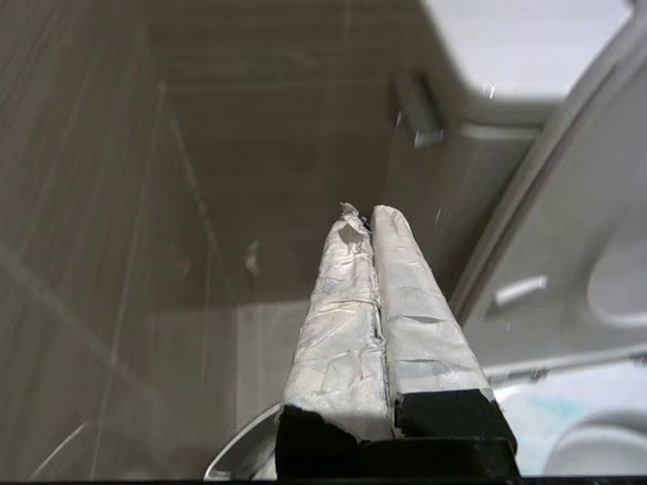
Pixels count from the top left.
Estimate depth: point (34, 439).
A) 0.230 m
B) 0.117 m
A)
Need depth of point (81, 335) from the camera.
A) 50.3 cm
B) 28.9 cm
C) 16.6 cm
B)
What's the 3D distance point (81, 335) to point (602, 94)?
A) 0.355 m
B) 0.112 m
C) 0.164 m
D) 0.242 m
A)
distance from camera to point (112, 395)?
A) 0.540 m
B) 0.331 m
B)
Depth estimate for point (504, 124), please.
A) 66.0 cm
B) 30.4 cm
B)
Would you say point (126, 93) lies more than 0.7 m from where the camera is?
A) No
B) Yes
A)
